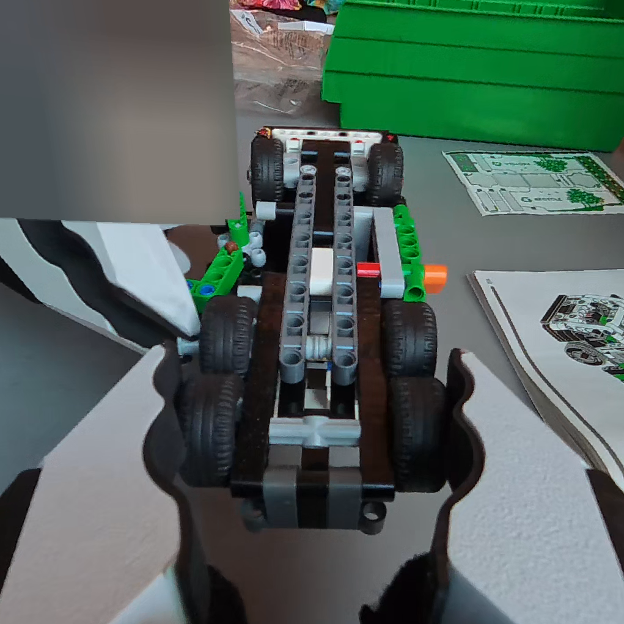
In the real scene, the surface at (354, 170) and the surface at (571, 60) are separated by 32.9 centimetres, point to point.
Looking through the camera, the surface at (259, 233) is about 20.1 centimetres away.
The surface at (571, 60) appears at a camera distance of 45.5 centimetres.
